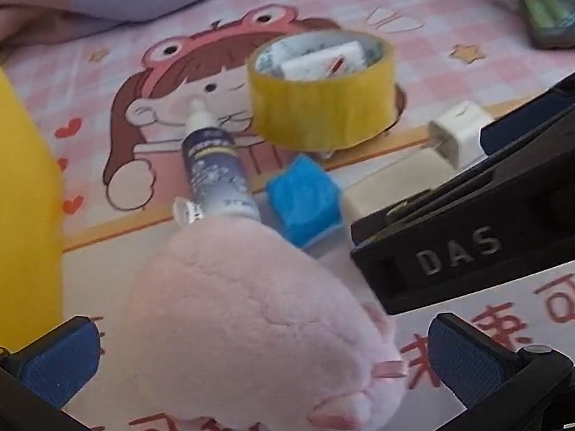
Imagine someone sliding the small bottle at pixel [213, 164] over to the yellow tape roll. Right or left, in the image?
right

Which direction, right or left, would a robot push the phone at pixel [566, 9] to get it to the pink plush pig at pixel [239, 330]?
left

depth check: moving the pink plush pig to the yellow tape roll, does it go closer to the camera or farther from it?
farther

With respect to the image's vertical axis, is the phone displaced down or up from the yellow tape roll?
up

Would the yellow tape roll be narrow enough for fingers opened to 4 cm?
no

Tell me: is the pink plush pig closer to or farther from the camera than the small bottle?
closer

